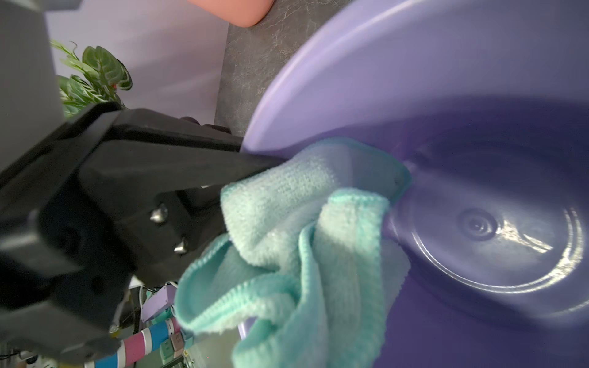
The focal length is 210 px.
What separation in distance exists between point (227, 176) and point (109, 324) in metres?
0.072

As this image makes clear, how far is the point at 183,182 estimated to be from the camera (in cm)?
7.6

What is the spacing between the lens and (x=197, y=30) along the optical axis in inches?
21.84

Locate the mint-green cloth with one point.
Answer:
(303,223)

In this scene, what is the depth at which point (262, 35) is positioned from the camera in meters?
0.387

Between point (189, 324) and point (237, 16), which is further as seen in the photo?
point (237, 16)

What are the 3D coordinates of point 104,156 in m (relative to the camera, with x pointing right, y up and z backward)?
(-0.065, 0.007, -0.070)

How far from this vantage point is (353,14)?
0.049 m

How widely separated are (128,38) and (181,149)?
0.643 meters

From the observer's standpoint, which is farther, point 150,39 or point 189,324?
point 150,39

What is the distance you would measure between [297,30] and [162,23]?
1.350 ft

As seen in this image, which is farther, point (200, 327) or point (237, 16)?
point (237, 16)

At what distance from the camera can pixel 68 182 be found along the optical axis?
2.38 inches

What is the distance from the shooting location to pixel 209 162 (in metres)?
0.075

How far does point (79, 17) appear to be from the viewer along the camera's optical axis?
45.3 cm

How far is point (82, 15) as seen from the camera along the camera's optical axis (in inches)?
17.81

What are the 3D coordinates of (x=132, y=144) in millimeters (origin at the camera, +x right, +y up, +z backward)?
(-63, 13, -80)

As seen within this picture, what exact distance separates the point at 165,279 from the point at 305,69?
10.0cm
